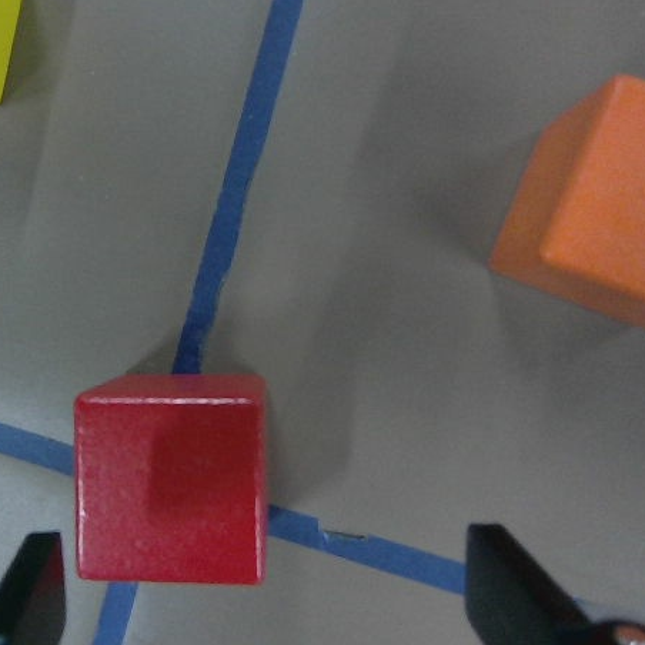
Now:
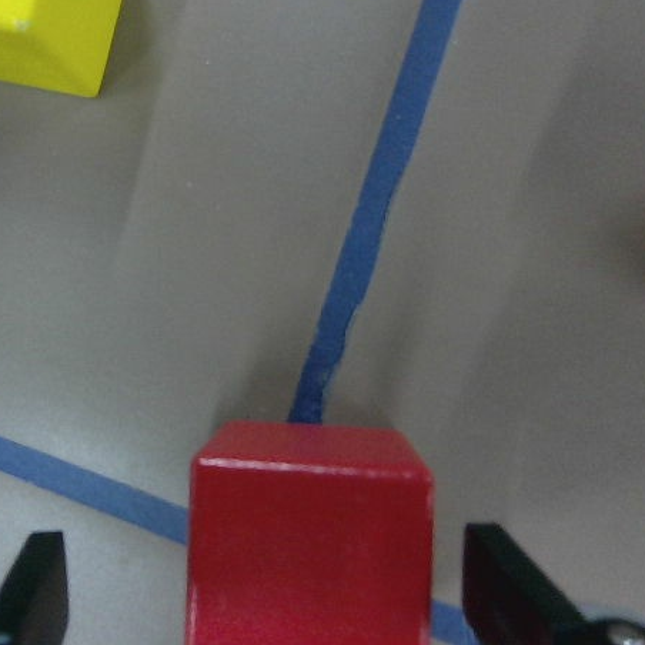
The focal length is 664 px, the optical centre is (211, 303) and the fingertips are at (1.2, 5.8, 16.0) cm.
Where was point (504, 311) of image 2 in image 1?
[341, 275]
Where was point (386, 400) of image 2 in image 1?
[250, 352]
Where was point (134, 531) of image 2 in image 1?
[48, 474]
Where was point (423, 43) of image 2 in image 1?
[269, 55]
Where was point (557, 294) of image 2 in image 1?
[382, 259]
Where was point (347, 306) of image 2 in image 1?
[216, 275]
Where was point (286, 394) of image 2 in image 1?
[169, 351]
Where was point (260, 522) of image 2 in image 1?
[130, 445]
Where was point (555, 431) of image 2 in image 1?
[384, 370]
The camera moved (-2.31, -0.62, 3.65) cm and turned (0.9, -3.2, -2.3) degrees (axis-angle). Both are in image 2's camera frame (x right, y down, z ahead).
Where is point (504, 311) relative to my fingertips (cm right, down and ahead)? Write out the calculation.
In image 1: (341, 275)
Lens distortion: small
Corrected for the turn = (341, 275) rotated by (-0.9, 3.2, 2.3) degrees = (381, 291)
Parallax in x = 381 − 504 = -123 px
Pixels from centre = 381 − 211 = 170 px
Depth = (focal length × move right − pixels from centre × move ahead) ÷ parallax = (664 × (-2.31) − 170 × 3.65) ÷ (-123) = (-1533.84 − 620.5) ÷ (-123) = -2154.34 ÷ (-123) = 17.5 cm
Right of the camera = (x − centre x) × depth ÷ focal length = (504 − 211) × 17.5 ÷ 664 = 7.7 cm
Down from the camera = (y − centre y) × depth ÷ focal length = (311 − 303) × 17.5 ÷ 664 = 0.2 cm
Offset = (right, down, depth) − fingertips = (7.7, 0.2, 17.5) − (1.2, 5.8, 16.0) = (6.5, -5.6, 1.5) cm
Between the fingers? no
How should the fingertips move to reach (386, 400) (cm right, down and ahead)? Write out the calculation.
In image 1: (250, 352)
Lens distortion: small
Corrected for the turn = (250, 352) rotated by (-0.9, 3.2, 2.3) degrees = (285, 365)
Parallax in x = 285 − 386 = -101 px
Pixels from centre = 285 − 211 = 74 px
Depth = (focal length × move right − pixels from centre × move ahead) ÷ parallax = (664 × (-2.31) − 74 × 3.65) ÷ (-101) = (-1533.84 − 270.1) ÷ (-101) = -1803.94 ÷ (-101) = 17.9 cm
Right of the camera = (x − centre x) × depth ÷ focal length = (386 − 211) × 17.9 ÷ 664 = 4.7 cm
Down from the camera = (y − centre y) × depth ÷ focal length = (400 − 303) × 17.9 ÷ 664 = 2.6 cm
Offset = (right, down, depth) − fingertips = (4.7, 2.6, 17.9) − (1.2, 5.8, 16.0) = (3.5, -3.2, 1.9) cm
Between the fingers? no
